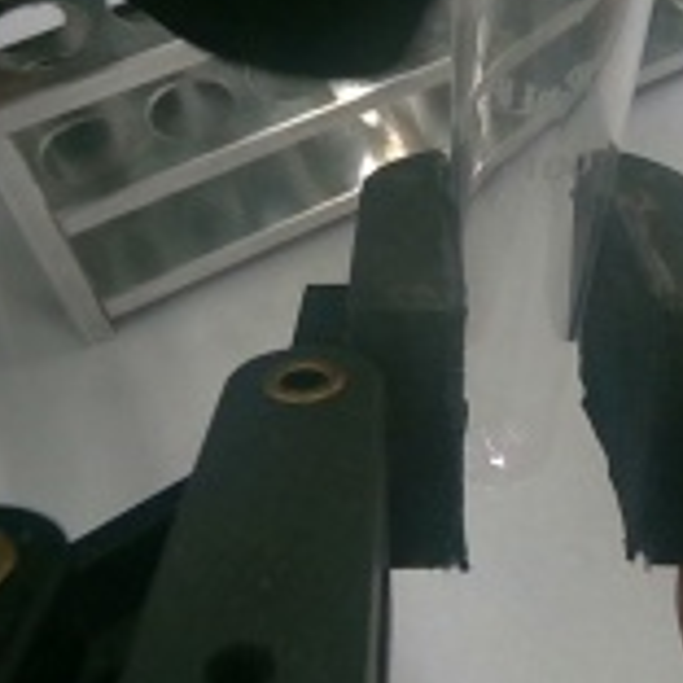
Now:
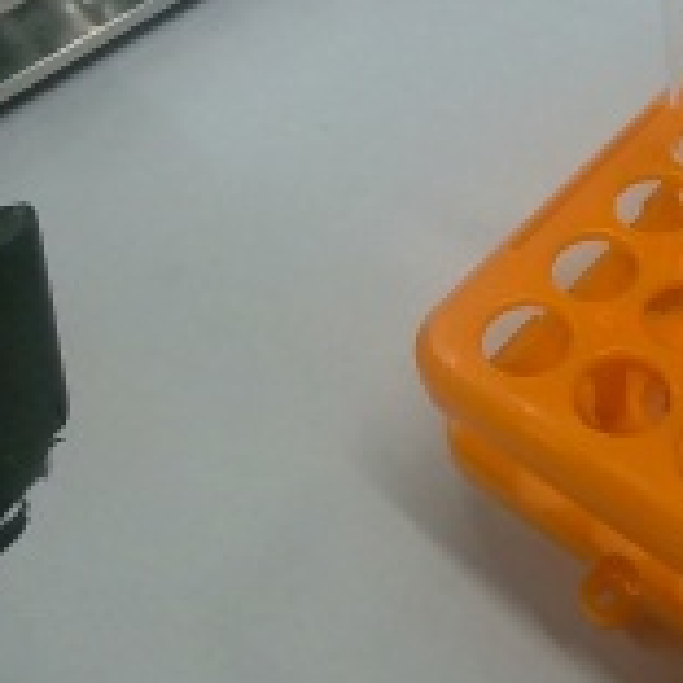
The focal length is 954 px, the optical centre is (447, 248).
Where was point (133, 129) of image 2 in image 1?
hidden
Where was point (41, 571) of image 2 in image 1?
out of view
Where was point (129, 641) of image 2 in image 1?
out of view
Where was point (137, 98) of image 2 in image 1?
hidden
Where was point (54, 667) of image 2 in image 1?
out of view
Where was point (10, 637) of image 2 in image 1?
out of view
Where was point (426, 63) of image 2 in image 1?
out of view
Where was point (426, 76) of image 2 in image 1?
out of view
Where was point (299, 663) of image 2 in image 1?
out of view
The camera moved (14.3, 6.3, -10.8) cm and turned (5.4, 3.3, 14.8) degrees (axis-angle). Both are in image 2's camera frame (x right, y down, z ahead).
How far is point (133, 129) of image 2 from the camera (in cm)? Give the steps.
Match in image 1: hidden, so can't triangulate
Depth ≈ 33.5 cm
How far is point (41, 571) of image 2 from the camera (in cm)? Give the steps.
Match in image 1: out of view, so can't triangulate
Depth ≈ 22.2 cm
